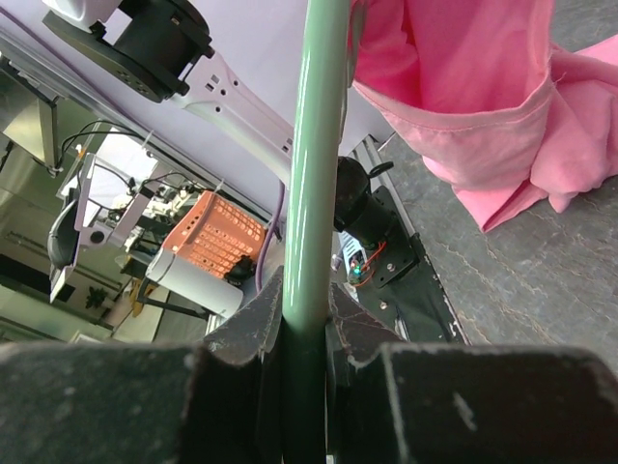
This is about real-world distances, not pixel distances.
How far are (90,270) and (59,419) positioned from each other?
561.9cm

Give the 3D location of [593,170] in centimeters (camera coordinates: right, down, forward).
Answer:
(22.7, -5.0, 29.7)

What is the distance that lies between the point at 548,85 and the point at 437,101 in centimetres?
7.1

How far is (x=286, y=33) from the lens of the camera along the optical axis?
680 mm

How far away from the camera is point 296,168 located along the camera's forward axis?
90 mm

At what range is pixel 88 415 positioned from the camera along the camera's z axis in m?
0.030

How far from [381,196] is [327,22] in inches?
21.39

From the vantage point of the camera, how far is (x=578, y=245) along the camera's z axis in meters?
0.327

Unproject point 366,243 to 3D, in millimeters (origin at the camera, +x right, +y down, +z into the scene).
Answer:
(84, 14, 548)

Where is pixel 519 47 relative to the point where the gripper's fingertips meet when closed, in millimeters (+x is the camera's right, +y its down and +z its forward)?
(145, -143, 104)

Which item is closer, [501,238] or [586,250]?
[586,250]

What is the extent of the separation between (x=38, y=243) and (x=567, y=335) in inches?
228.23

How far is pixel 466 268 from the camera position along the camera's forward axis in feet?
1.348

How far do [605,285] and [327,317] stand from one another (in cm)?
30.5

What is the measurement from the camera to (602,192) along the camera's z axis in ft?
1.101

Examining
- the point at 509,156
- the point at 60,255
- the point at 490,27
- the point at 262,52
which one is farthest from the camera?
the point at 262,52

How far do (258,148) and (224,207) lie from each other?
1.565 feet

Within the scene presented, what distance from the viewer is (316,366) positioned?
0.089 metres

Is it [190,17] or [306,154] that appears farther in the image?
[190,17]

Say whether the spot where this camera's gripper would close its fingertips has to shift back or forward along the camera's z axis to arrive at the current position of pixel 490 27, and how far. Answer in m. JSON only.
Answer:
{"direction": "forward", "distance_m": 0.101}

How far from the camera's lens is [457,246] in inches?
17.30

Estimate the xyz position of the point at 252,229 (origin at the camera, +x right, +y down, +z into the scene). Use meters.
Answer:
(-0.137, -0.009, 0.918)

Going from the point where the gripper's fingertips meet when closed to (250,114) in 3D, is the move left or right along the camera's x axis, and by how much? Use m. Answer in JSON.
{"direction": "left", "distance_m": 0.061}

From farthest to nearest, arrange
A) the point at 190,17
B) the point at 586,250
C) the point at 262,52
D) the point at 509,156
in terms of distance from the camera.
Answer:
the point at 262,52 → the point at 190,17 → the point at 586,250 → the point at 509,156

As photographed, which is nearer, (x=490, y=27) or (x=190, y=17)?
(x=490, y=27)

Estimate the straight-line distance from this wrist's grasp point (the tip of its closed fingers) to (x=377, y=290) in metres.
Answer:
0.369

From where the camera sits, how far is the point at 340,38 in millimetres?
91
